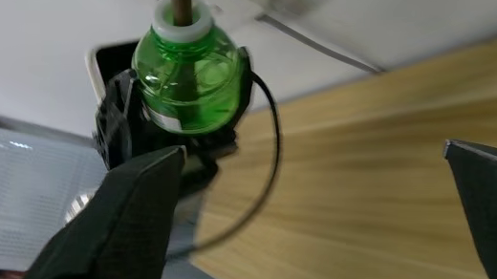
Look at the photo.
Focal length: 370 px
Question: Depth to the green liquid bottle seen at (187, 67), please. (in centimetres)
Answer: 15.2 centimetres

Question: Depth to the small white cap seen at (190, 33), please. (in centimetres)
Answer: 14.1 centimetres

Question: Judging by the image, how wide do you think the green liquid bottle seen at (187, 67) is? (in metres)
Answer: 0.043 metres

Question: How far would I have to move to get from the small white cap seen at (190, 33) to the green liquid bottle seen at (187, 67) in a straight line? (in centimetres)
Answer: 1.6 centimetres

